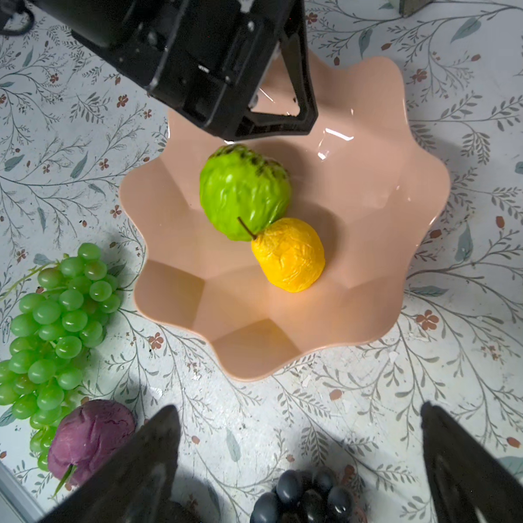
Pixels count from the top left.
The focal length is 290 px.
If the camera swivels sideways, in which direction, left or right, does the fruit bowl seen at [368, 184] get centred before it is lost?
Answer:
Right.
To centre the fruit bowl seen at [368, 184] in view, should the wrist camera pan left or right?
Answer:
Right.
